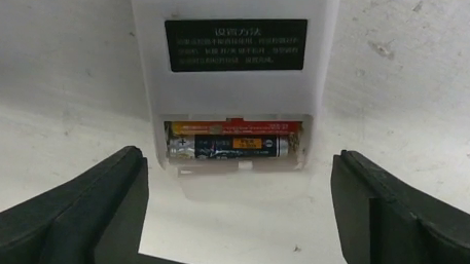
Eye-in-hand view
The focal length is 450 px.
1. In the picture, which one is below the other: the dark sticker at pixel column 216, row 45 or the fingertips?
the fingertips
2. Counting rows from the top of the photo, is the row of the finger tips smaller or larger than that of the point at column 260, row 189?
smaller
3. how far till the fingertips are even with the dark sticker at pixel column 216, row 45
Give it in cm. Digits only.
0.7
